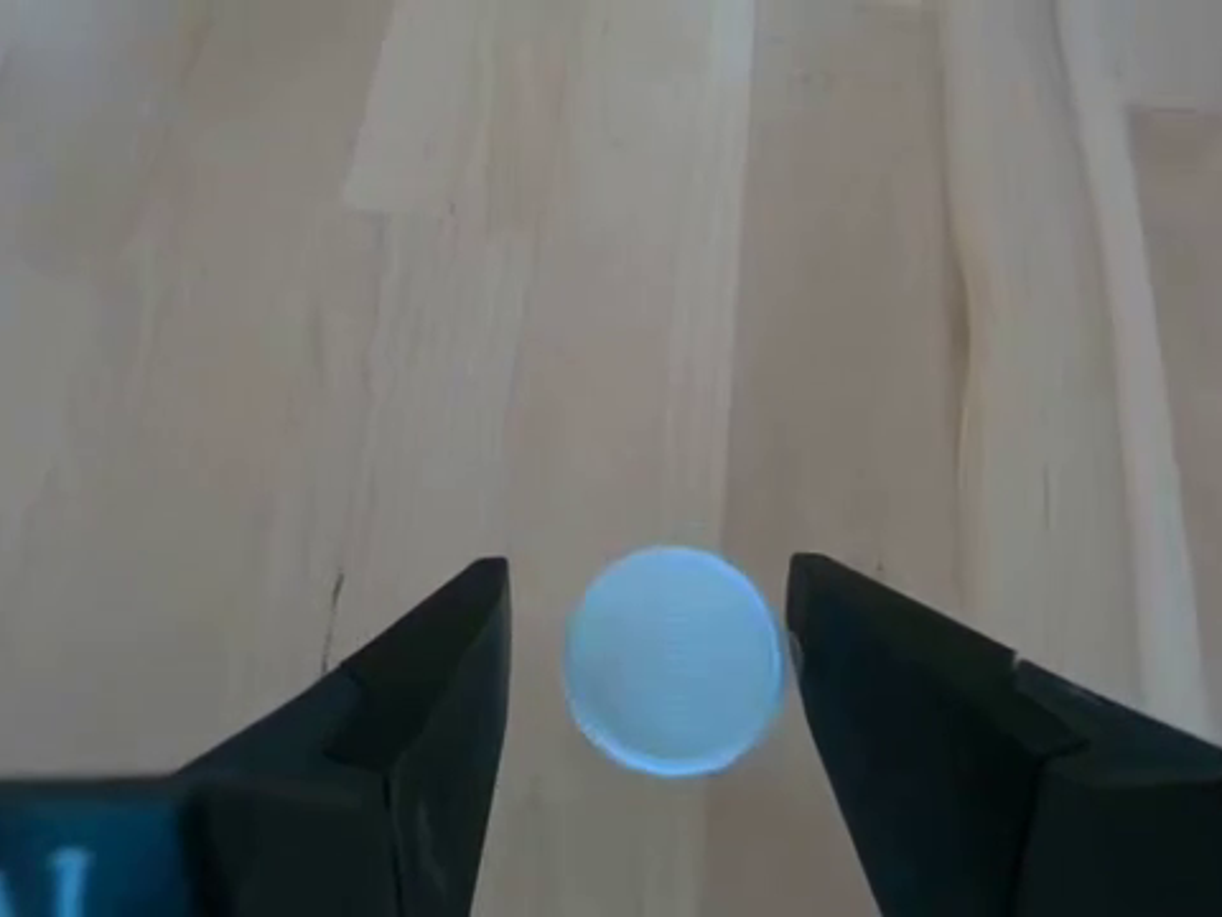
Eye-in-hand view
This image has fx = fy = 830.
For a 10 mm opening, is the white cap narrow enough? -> No.
